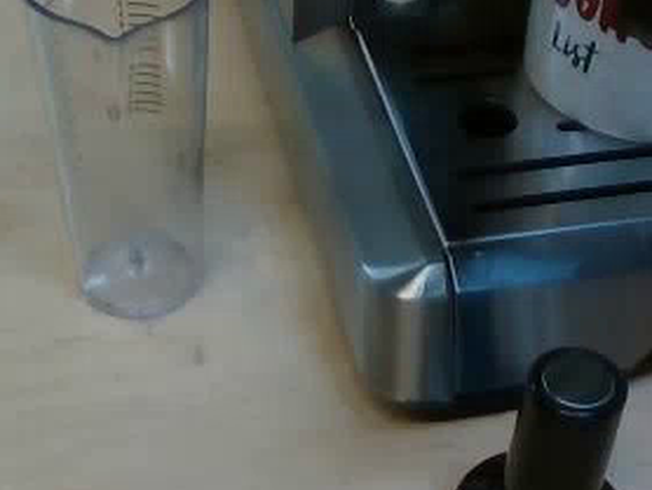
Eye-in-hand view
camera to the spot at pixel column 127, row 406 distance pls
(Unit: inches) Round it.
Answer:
17 inches.
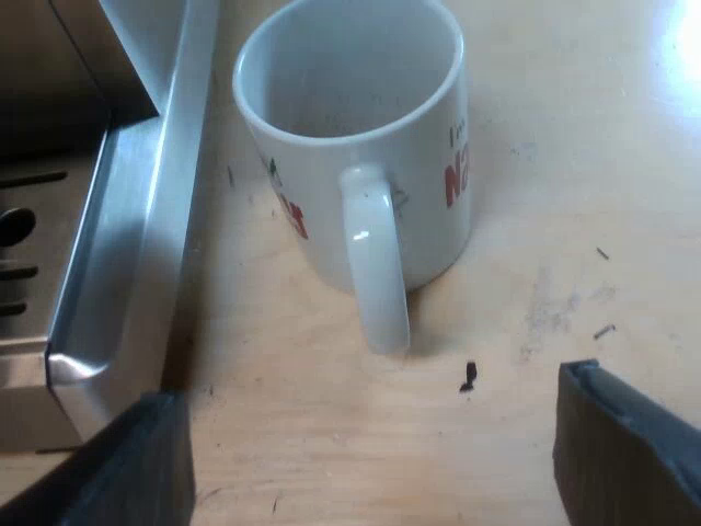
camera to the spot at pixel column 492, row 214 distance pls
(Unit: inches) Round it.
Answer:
12 inches.
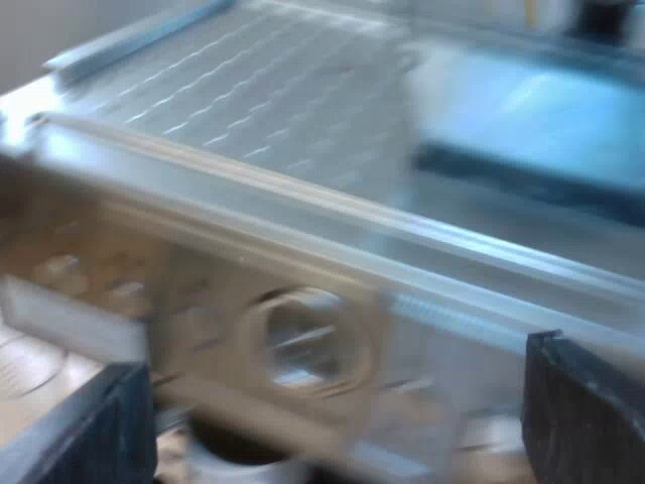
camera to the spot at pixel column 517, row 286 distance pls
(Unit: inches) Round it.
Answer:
7 inches.
